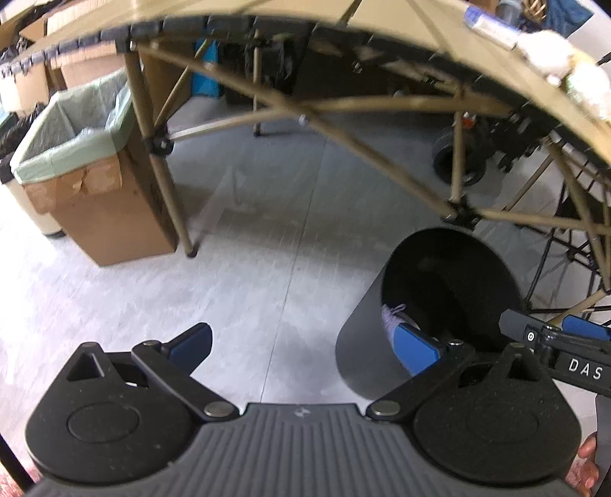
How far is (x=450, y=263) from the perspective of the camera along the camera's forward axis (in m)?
0.393

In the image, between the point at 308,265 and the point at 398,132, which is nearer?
the point at 308,265

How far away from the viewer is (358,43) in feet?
0.377

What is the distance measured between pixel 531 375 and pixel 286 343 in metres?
0.484

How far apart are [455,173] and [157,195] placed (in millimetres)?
501

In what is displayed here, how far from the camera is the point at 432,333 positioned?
511 millimetres

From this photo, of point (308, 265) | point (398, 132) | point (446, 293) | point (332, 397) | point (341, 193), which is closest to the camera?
point (446, 293)

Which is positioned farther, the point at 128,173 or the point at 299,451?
the point at 128,173

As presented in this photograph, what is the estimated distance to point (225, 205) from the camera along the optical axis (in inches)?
25.96

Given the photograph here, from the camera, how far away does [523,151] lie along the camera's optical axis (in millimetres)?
767

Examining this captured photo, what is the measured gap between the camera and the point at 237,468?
4.1 centimetres

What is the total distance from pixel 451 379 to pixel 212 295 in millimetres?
533

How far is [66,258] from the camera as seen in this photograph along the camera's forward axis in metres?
0.540

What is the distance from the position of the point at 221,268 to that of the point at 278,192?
0.241 metres

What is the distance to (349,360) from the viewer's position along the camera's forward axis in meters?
0.421

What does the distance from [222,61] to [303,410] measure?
0.989m

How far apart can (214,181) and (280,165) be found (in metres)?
0.182

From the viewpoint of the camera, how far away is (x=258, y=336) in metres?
0.521

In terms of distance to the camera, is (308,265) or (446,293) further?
(308,265)

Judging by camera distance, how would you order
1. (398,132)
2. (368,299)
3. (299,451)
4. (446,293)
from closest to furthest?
(299,451) → (368,299) → (446,293) → (398,132)

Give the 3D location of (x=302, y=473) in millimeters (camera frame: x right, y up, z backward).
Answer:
(0, -40, -41)

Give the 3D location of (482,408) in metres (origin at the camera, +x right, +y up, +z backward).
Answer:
(0.043, -0.037, -0.052)

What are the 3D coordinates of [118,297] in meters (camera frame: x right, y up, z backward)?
(-0.403, -0.091, -0.518)
